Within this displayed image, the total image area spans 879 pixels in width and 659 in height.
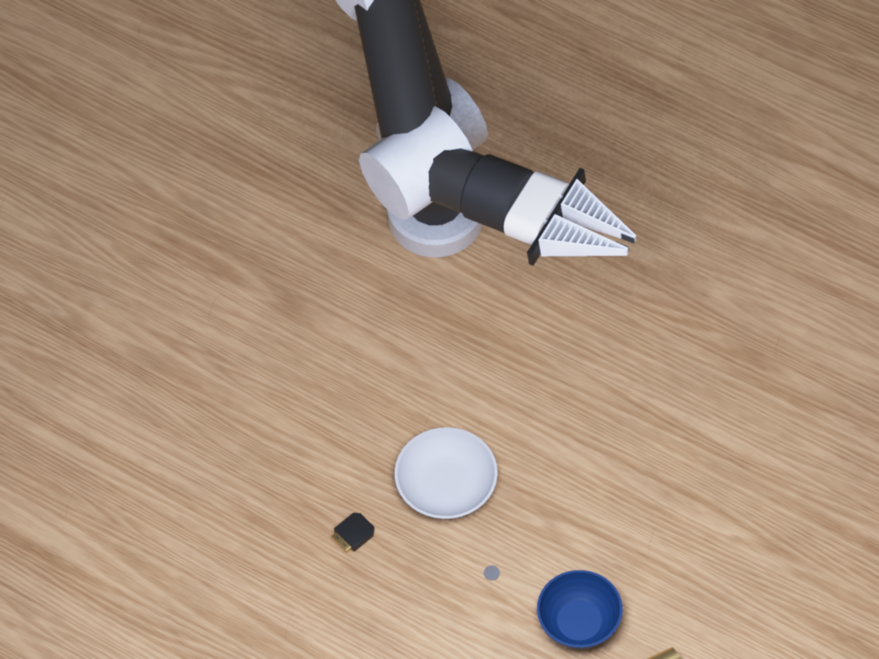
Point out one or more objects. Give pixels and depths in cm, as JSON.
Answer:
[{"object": "bowl", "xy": [579, 609], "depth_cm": 398.5}, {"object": "plug", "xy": [353, 532], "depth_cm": 403.0}]

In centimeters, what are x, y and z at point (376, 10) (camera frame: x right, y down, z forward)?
(-6.7, -33.6, 388.8)

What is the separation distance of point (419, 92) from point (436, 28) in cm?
51.5

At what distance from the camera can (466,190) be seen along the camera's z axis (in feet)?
12.552

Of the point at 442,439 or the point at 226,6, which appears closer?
the point at 442,439

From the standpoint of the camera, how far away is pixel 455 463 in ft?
13.378

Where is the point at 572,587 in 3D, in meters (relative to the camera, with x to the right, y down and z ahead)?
(0.144, 0.279, 3.988)

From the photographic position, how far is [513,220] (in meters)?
3.811

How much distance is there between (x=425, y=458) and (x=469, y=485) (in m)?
0.058

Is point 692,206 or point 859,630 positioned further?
point 692,206

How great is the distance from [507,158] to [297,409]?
1.334ft

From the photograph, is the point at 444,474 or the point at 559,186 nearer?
the point at 559,186

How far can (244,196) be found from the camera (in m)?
4.264

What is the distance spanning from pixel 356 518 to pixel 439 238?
1.170 ft

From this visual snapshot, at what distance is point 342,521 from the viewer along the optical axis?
158.95 inches

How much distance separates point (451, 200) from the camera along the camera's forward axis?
3.845m

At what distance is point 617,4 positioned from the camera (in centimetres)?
438.7

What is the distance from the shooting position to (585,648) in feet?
12.912
